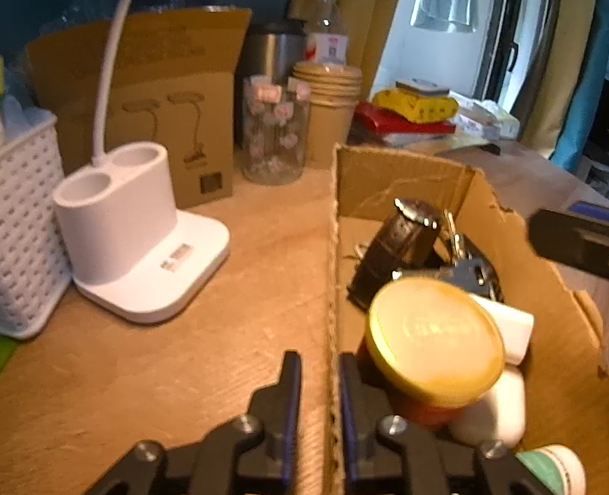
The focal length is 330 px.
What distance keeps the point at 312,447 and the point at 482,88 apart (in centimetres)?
126.8

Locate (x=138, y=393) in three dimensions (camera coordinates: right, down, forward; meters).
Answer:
(-0.087, 0.073, 0.140)

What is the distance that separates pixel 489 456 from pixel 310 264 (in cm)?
18.3

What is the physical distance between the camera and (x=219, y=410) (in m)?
0.140

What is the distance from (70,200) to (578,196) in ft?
2.270

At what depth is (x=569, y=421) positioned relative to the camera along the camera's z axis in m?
0.098

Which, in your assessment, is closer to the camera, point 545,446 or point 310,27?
point 545,446

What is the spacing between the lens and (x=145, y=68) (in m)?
0.186

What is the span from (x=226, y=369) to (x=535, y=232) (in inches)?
6.16

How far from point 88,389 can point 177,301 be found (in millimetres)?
76

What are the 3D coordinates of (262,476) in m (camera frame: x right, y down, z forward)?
(-0.010, 0.052, 0.060)

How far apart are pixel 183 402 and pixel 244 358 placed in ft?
0.136

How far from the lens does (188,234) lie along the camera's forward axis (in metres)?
0.227

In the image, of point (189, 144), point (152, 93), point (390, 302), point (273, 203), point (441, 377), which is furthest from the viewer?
point (273, 203)

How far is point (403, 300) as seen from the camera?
11.8 centimetres

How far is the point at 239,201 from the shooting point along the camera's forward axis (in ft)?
0.965

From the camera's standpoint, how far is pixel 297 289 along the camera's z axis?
210 millimetres

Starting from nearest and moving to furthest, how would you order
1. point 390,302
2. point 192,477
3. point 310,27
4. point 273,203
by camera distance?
point 192,477 < point 390,302 < point 273,203 < point 310,27

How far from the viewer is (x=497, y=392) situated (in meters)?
0.125

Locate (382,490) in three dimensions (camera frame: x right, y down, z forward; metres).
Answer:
(0.018, 0.057, 0.060)

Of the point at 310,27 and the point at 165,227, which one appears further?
the point at 310,27

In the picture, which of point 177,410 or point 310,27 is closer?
point 177,410

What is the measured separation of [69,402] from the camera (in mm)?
126
